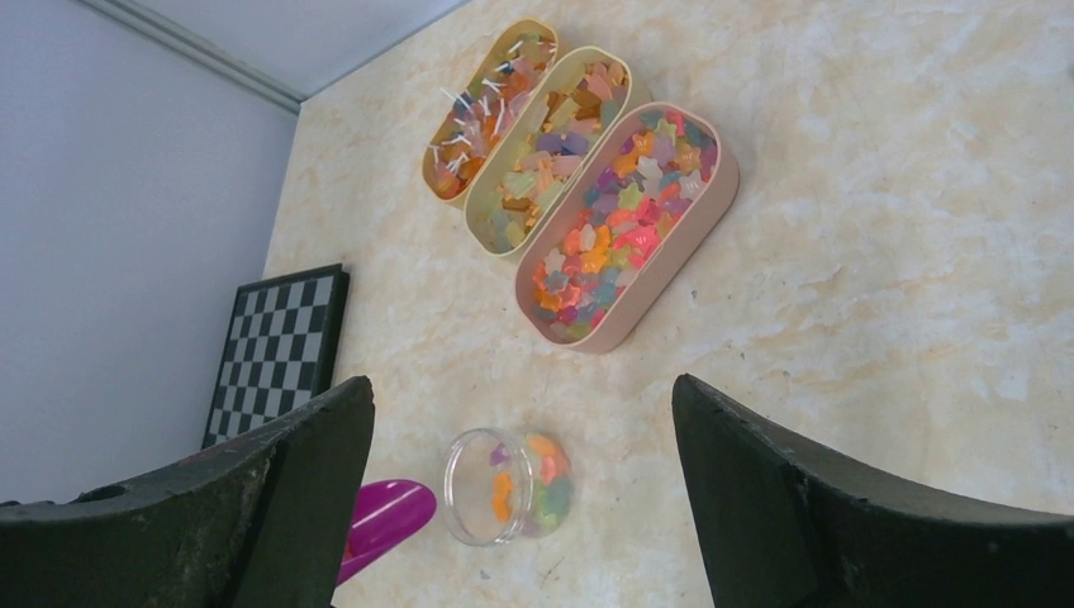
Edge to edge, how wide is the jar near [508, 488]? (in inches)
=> 3.8
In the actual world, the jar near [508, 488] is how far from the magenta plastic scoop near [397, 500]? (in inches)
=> 3.0
